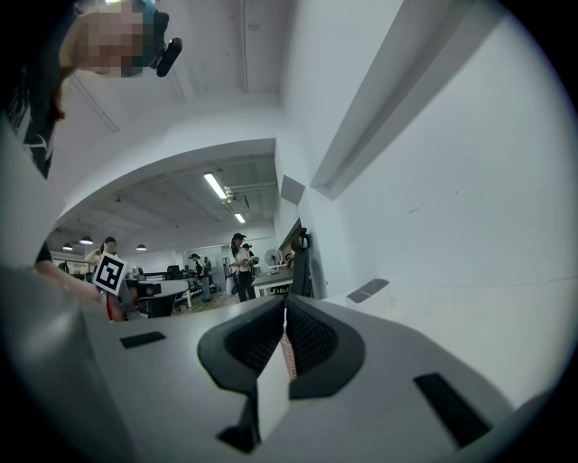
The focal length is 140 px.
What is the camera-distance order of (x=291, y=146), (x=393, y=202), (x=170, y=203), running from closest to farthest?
(x=393, y=202), (x=291, y=146), (x=170, y=203)

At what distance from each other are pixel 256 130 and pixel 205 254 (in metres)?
5.189

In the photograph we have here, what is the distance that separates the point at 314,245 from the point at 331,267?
211 mm

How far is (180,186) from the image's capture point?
122.27 inches

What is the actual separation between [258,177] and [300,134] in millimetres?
2672

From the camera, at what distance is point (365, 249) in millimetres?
747

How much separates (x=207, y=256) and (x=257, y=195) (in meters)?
3.228

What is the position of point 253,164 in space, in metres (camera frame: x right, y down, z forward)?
(-0.835, -1.522, 2.900)

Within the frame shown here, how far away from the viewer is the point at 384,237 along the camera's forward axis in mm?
587

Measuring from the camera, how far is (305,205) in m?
1.122

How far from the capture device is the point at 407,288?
46.4cm

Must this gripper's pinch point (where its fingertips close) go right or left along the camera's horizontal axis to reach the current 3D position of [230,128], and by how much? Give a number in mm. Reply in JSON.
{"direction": "left", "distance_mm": 623}

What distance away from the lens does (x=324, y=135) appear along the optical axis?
646 mm

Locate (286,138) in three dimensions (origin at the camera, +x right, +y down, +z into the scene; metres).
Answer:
(-0.027, -0.853, 1.132)

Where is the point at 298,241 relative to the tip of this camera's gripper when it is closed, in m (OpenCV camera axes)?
(0.074, 0.036, 0.929)

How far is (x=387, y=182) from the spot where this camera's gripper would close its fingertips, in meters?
0.644

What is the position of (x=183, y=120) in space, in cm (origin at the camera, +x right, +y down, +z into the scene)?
(-131.8, -136.5, 115.9)

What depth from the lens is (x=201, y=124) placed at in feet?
3.843

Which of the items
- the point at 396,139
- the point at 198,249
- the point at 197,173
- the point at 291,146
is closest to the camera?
the point at 396,139

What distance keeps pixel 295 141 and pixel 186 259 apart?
241.58 inches

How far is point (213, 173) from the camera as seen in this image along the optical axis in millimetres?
2625

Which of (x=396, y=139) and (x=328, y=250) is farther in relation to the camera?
(x=328, y=250)

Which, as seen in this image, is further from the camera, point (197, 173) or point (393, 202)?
point (197, 173)

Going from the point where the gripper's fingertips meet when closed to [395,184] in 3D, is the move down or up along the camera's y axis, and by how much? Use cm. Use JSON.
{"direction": "up", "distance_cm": 24.2}

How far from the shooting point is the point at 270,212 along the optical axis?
5188mm

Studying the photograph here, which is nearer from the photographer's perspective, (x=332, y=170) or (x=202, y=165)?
(x=332, y=170)

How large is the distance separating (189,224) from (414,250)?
6.452 metres
